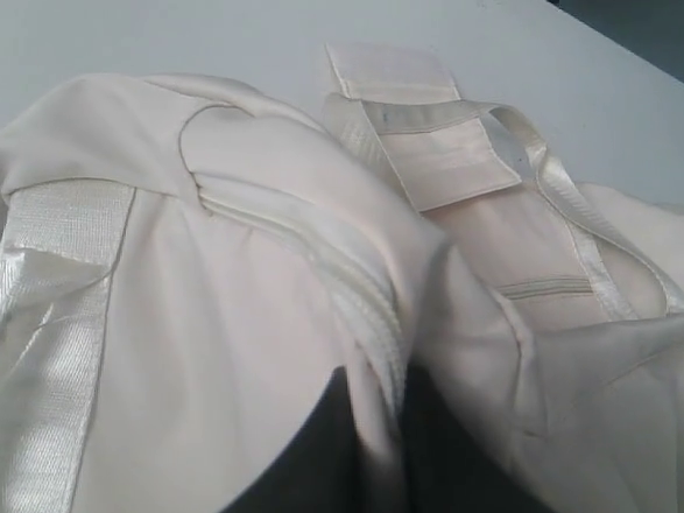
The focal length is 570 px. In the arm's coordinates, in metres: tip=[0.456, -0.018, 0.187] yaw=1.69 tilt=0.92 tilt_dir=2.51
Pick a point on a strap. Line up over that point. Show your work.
Strap: at (65, 226)
Spot straight below the gripper: (161, 407)
Gap right in the picture: about -0.034 m
Gap up in the picture: about 0.061 m
Picture right, in the arm's axes = (cos(yaw), sin(yaw)) = (cos(1.69), sin(1.69)) = (-0.119, 0.993)
Picture up, in the arm's axes = (-sin(yaw), cos(yaw)) = (-0.993, -0.119)
Move = gap right * picture right + gap up * picture up = -0.034 * (-0.119, 0.993) + 0.061 * (-0.993, -0.119) = (-0.057, -0.041) m
Target = tip + move = (0.456, -0.018) + (-0.057, -0.041) = (0.399, -0.059) m
Length of the move = sqrt((-0.057)^2 + (-0.041)^2) = 0.070 m
Already lined up (within 0.02 m)? 0.070 >= 0.02, so no
